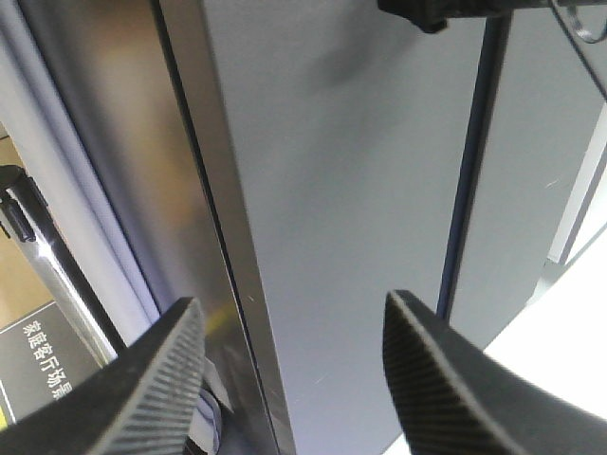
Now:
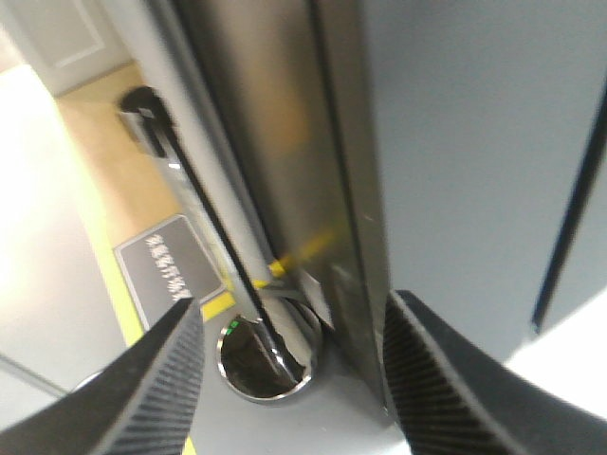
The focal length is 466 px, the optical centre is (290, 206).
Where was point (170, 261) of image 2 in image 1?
[48, 350]
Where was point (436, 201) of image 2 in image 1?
[317, 278]
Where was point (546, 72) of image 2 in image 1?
[404, 156]
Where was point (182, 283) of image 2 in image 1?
[63, 376]
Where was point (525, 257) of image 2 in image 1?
hidden
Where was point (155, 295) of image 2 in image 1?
[33, 392]
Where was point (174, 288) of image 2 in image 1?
[54, 382]
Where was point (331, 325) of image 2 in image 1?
[230, 408]
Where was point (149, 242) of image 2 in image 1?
[26, 329]
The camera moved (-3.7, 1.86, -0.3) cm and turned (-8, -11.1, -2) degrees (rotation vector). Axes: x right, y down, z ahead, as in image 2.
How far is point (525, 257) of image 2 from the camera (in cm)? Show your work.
In image 1: hidden, so can't triangulate
Depth ≈ 84.3 cm
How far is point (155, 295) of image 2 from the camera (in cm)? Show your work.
In image 1: (33, 392)
Lens distortion: small
With the camera's turn undone = (33, 392) rotated by (8, 11.1, 2) degrees = (144, 302)
Parallax in x = 144 - 155 = -11 px
Pixels from centre = 144 - 290 = -146 px
Depth = (focal length × move right - pixels from centre × move ahead) / parallax = (466 × (-3.7) - (-146) × (-0.3)) / (-11) = (-1724.2 - 43.8) / (-11) = -1768 / (-11) = 160.7 cm
